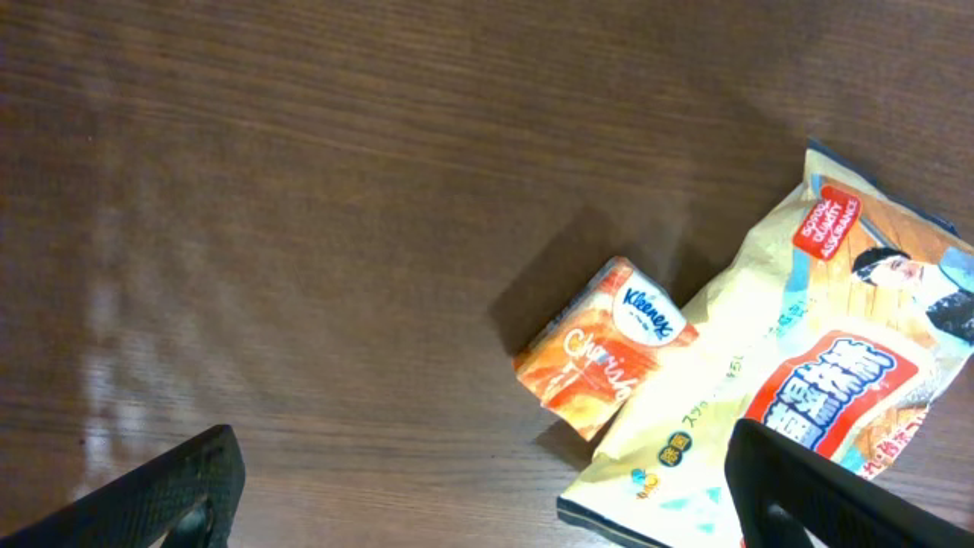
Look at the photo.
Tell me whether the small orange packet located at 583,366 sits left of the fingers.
No.
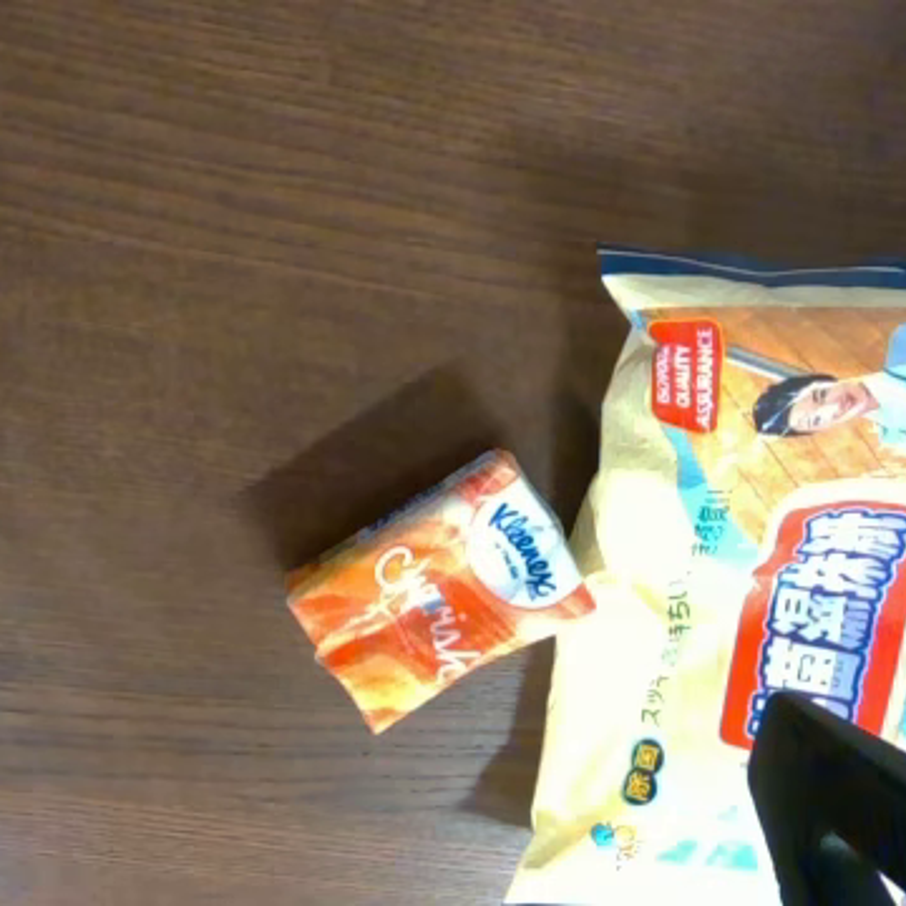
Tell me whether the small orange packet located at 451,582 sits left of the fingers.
No.
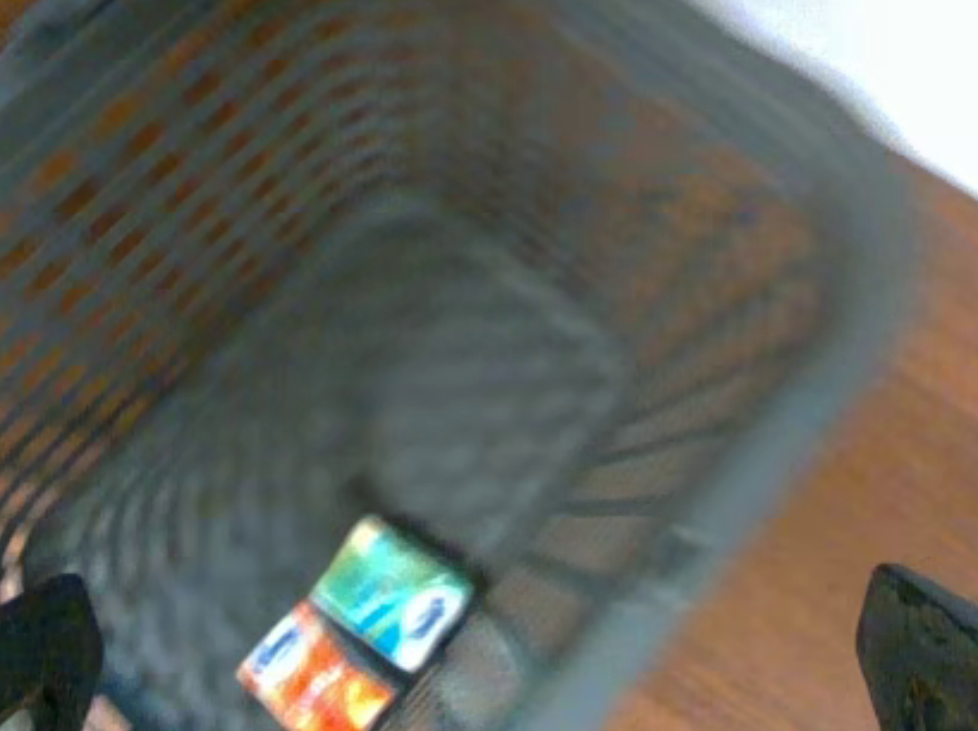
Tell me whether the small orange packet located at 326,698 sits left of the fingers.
Yes.
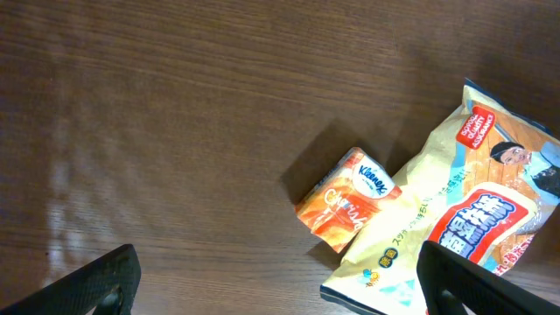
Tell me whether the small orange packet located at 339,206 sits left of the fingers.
No.
